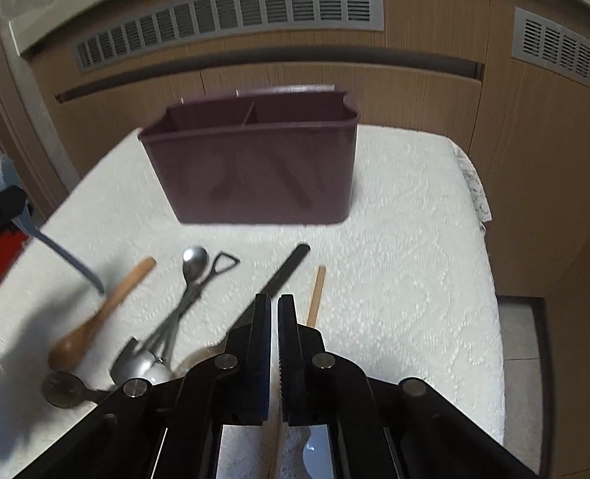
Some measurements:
The vector from the dark flat-handled utensil located at column 65, row 389 to the thin wooden chopstick located at column 273, row 471 has a length of 17.2 centimeters.
The depth of the thin wooden chopstick located at column 273, row 471 is 14.0 centimeters.
Measured from the camera, the black-handled spoon located at column 285, row 270 is 24.4 centimeters away.
The Euclidean distance from the black-handled spoon located at column 285, row 270 to the white plastic spoon located at column 316, row 458 measures 15.0 centimeters.
